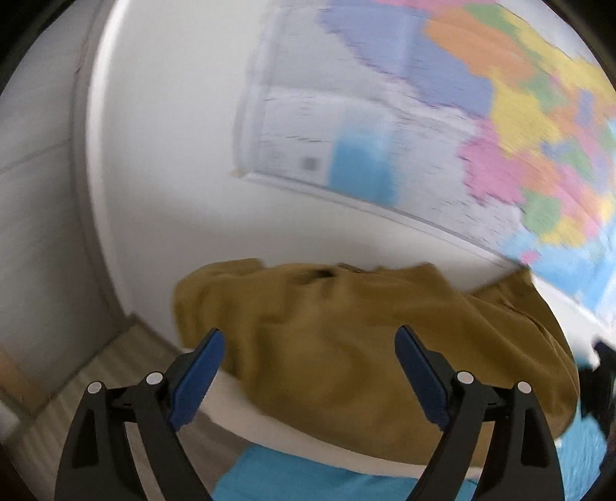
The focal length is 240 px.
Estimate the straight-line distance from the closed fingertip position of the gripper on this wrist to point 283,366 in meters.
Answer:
0.05

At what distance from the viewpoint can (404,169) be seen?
292 millimetres

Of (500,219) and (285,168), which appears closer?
(500,219)

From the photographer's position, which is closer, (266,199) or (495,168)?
(495,168)

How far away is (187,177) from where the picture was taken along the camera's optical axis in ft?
1.47

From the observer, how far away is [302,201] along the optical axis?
376 millimetres

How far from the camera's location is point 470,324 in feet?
0.62

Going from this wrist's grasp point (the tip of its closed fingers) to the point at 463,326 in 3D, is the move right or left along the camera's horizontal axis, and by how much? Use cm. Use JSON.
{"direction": "right", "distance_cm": 15.3}

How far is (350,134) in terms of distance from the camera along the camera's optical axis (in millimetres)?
297

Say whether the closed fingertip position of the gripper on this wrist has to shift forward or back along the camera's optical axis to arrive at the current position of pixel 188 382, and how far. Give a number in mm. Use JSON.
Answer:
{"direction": "back", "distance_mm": 58}

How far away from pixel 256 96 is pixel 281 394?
409 mm

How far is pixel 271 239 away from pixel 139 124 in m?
0.52

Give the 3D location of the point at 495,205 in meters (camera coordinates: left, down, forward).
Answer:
(-0.269, -0.086, 0.256)

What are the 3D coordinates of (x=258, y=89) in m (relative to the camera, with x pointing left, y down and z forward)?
(0.084, -0.288, 0.305)

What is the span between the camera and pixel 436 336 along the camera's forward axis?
198 mm

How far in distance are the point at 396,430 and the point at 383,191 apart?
296mm

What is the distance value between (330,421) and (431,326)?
0.437 ft

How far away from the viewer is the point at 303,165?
346 millimetres

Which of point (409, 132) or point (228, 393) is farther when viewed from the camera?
point (409, 132)

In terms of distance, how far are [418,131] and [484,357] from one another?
0.931 feet

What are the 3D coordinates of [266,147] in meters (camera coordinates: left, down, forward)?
(0.069, -0.194, 0.352)

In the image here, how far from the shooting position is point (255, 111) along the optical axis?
327 millimetres

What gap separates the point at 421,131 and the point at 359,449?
35.5 cm

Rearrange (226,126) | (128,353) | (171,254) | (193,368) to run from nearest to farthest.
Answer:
(193,368) → (226,126) → (171,254) → (128,353)

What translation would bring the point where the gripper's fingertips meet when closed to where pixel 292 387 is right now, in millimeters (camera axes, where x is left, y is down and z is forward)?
(11, 49, 17)

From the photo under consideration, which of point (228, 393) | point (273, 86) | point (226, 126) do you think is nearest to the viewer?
point (228, 393)

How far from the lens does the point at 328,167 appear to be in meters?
0.33
